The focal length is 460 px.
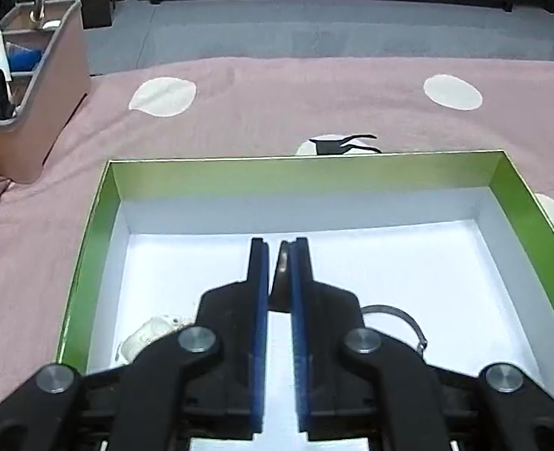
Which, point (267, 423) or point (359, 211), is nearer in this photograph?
point (267, 423)

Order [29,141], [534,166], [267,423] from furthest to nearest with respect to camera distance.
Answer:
[534,166], [29,141], [267,423]

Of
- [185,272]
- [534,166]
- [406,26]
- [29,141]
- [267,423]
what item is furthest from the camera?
[406,26]

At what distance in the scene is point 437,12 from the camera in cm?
170.3

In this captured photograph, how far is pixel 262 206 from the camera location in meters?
0.311

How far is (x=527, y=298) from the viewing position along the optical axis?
0.275 metres

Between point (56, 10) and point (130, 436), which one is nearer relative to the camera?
point (130, 436)

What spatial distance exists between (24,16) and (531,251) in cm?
49.6

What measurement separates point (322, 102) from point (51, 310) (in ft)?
1.061

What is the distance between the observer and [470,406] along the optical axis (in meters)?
0.072

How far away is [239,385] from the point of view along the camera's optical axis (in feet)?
0.247

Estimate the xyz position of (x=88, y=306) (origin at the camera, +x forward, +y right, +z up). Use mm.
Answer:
(228, -100, -46)

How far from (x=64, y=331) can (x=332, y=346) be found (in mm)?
158

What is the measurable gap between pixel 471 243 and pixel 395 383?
28.9 centimetres

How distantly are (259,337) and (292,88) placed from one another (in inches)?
16.29

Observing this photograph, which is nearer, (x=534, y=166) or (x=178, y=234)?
(x=178, y=234)

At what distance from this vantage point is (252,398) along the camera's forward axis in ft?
0.239

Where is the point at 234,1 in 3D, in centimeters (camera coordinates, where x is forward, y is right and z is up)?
(165.5, -17.1, 88.0)

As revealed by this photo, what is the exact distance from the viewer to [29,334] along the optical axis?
26.5 cm

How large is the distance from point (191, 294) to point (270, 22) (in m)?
1.475

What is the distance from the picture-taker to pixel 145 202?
0.300 m

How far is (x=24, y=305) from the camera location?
0.914 ft

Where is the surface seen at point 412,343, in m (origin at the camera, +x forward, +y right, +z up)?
(0.276, 0.084, -0.077)
